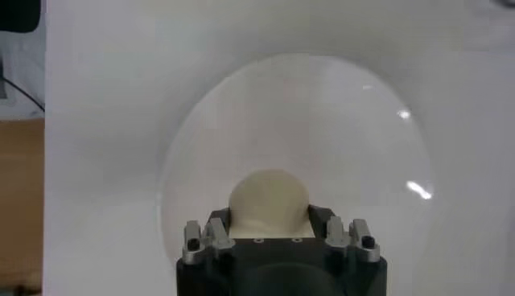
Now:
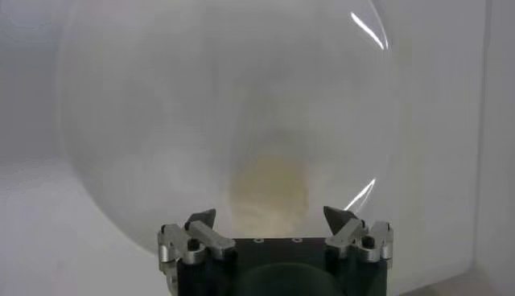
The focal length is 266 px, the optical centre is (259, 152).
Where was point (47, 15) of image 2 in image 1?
[162, 120]
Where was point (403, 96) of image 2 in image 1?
[438, 200]
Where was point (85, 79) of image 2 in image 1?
[182, 172]
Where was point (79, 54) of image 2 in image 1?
[181, 153]
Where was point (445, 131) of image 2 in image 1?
[476, 233]
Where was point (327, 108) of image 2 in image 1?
[368, 206]
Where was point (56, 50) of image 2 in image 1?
[163, 145]
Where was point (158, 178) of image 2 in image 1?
hidden
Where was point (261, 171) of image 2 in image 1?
hidden
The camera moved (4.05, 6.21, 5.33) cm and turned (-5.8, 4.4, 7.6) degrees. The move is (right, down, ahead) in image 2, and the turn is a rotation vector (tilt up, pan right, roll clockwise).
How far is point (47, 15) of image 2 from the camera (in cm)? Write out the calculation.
Match in image 1: (162, 120)
Lens distortion: small
Corrected for the turn = (162, 120) rotated by (5.8, -4.4, -7.6) degrees = (131, 106)
Disparity in y = 106 - 15 = 91 px
Pixels from centre = 106 - 152 = -46 px
Depth = (focal length * move down - pixels from centre * move ahead) / disparity = (266 * 6.21 - (-46) * 5.33) / 91 = (1651.86 - (-245.18)) / 91 = 1897.04 / 91 = 20.8 cm
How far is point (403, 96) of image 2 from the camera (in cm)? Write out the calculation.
Match in image 1: (438, 200)
Lens distortion: small
Corrected for the turn = (438, 200) rotated by (5.8, -4.4, -7.6) degrees = (411, 150)
Disparity in y = 150 - 96 = 54 px
Pixels from centre = 150 - 152 = -2 px
Depth = (focal length * move down - pixels from centre * move ahead) / disparity = (266 * 6.21 - (-2) * 5.33) / 54 = (1651.86 - (-10.66)) / 54 = 1662.52 / 54 = 30.8 cm
